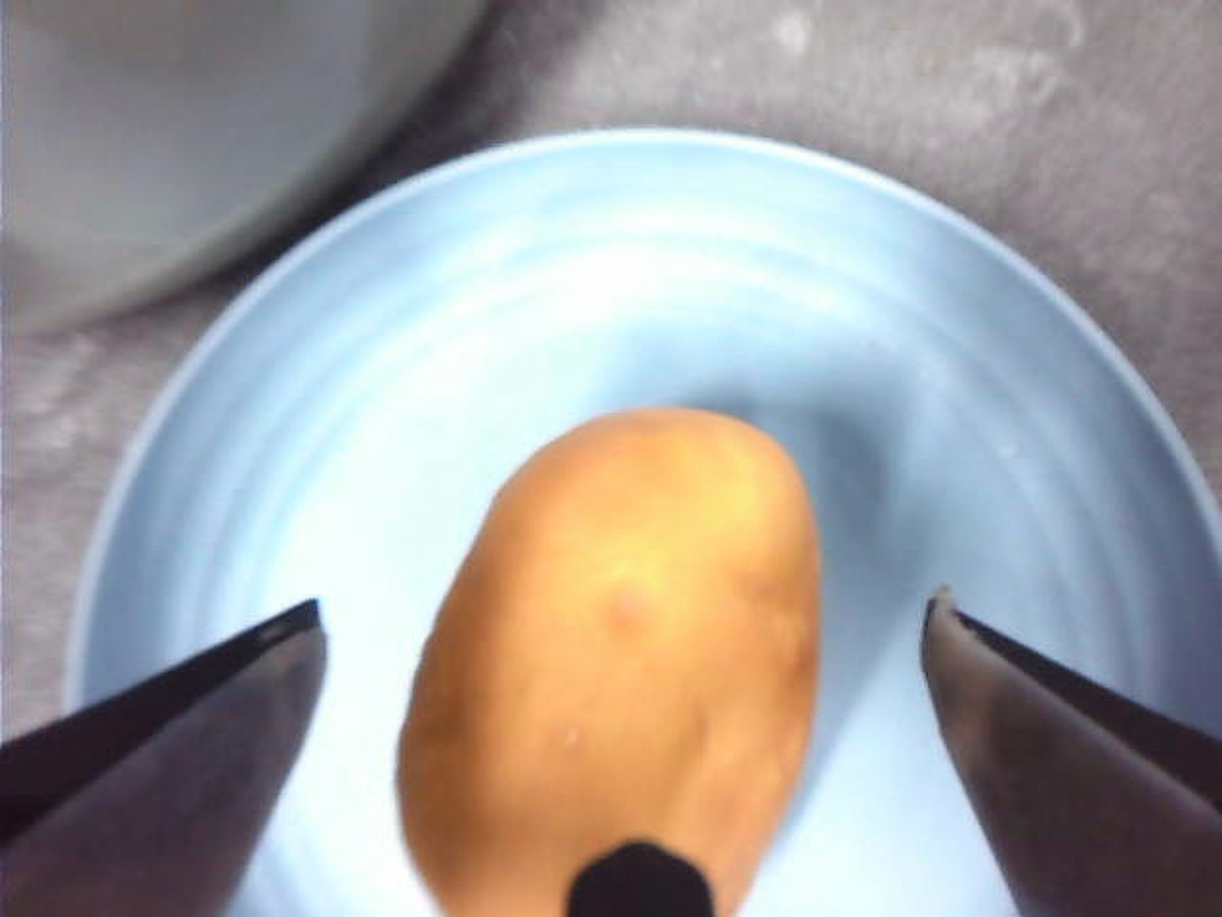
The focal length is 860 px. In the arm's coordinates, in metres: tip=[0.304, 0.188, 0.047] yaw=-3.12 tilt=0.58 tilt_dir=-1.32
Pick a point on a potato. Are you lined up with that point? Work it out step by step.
Potato: pixel (621, 652)
Spot straight below the gripper: (625, 622)
Gap right in the image ≈ 0.003 m
Gap up in the image ≈ -0.004 m
Image right, in the arm's axes = (cos(yaw), sin(yaw)) = (cos(-3.12), sin(-3.12)) = (-1.000, -0.022)
Image up, in the arm's axes = (-sin(yaw), cos(yaw)) = (0.022, -1.000)
Move = gap right × image right + gap up × image up = 0.003 × (-1.000, -0.022) + (-0.004) × (0.022, -1.000) = (-0.003, 0.004) m
Goal = tip + move = (0.304, 0.188) + (-0.003, 0.004) = (0.301, 0.192) m
Distance to move = √((-0.003)² + 0.004²) = 0.005 m
Lined up (within 0.02 m)? 0.005 < 0.02, so yes
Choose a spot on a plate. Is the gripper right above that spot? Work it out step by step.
Plate: pixel (575, 268)
Spot straight below the gripper: (625, 622)
Gap right in the image ≈ -0.015 m
Gap up in the image ≈ 0.068 m
Image right, in the arm's axes = (cos(yaw), sin(yaw)) = (cos(-3.12), sin(-3.12)) = (-1.000, -0.022)
Image up, in the arm's axes = (-sin(yaw), cos(yaw)) = (0.022, -1.000)
Move = gap right × image right + gap up × image up = -0.015 × (-1.000, -0.022) + 0.068 × (0.022, -1.000) = (0.016, -0.068) m
Goal = tip + move = (0.304, 0.188) + (0.016, -0.068) = (0.320, 0.120) m
Distance to move = √(0.016² + (-0.068)²) = 0.070 m
Lined up (within 0.02 m)? 0.070 ≥ 0.02, so no
